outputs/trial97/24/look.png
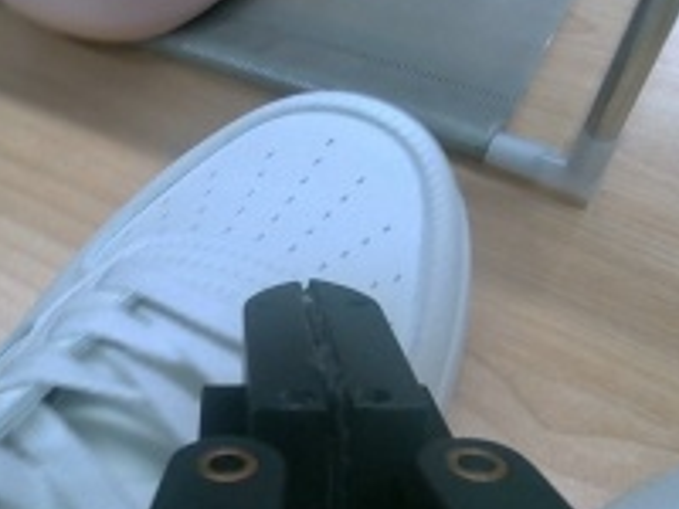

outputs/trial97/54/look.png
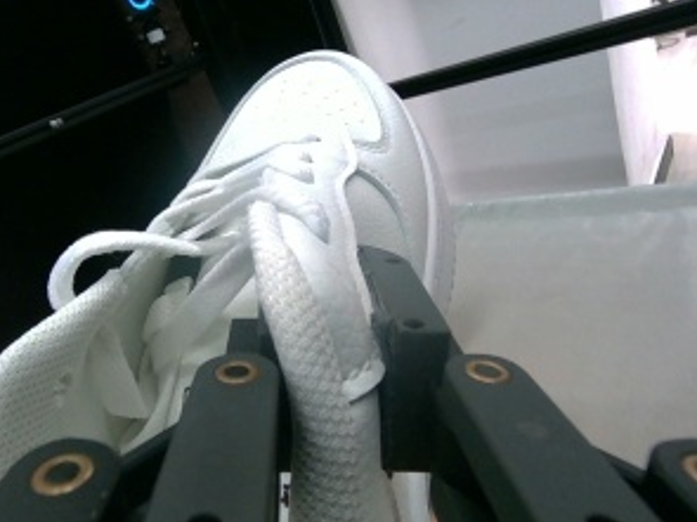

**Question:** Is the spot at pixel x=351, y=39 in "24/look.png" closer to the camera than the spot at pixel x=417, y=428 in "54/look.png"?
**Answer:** No.

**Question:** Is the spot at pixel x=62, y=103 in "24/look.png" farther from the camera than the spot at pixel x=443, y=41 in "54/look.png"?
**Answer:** No.

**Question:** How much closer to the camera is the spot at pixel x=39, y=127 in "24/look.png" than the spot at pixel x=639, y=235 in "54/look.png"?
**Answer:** 5.6 cm.

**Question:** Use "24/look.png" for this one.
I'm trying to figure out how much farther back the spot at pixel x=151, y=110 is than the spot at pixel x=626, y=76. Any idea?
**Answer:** 6.1 cm.

